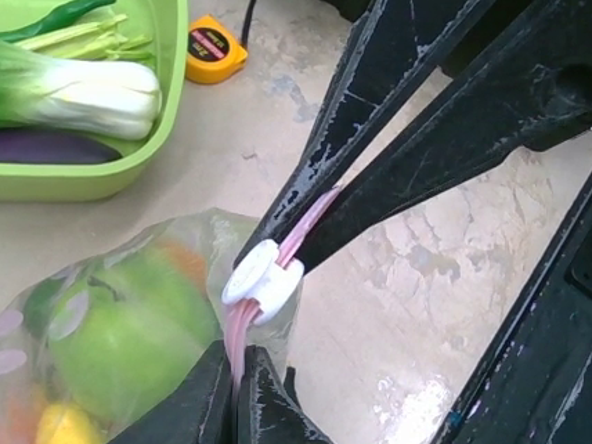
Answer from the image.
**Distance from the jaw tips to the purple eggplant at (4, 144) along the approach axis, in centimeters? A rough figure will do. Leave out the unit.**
26

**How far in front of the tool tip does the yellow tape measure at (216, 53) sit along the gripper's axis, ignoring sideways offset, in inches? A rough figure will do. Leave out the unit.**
16

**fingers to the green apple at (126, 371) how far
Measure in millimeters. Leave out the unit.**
138

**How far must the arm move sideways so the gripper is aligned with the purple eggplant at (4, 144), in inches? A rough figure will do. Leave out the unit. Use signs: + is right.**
-7

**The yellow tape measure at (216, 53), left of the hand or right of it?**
left

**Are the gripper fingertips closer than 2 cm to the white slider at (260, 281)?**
no

